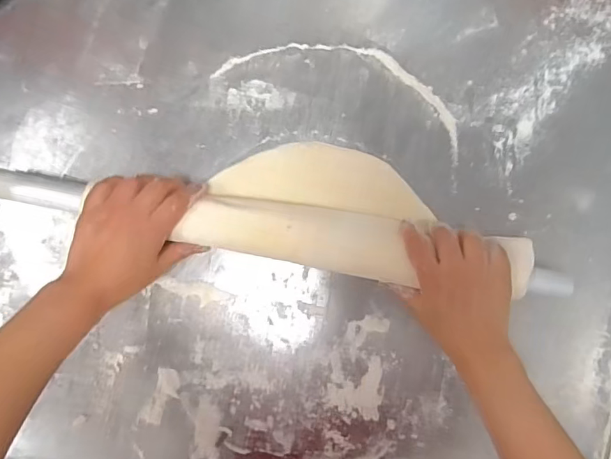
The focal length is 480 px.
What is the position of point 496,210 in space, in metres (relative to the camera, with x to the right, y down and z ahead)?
(0.205, -0.020, 0.500)

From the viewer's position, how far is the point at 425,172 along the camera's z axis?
0.505 meters

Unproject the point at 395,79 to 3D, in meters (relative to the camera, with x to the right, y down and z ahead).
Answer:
(0.096, -0.157, 0.499)

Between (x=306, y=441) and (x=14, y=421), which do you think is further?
(x=306, y=441)

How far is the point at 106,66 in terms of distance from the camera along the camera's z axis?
51.6 centimetres

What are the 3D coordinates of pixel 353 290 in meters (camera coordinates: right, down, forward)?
(0.053, 0.065, 0.510)

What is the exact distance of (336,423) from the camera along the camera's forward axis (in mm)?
512

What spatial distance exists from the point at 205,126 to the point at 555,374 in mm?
459

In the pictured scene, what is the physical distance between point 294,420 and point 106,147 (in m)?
0.350

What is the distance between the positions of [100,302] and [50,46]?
0.278 m

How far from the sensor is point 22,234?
53.0cm

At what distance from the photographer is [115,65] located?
0.517 metres

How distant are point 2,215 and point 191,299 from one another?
21.8 centimetres

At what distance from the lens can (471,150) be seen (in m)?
0.500

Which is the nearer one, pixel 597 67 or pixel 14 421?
pixel 14 421

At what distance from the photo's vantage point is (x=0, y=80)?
1.719 feet

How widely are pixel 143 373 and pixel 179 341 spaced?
0.049m

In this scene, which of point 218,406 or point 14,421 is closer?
point 14,421

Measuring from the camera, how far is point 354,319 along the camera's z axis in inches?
20.10

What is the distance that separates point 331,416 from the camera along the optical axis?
20.15 inches

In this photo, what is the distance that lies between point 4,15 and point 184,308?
1.166 ft
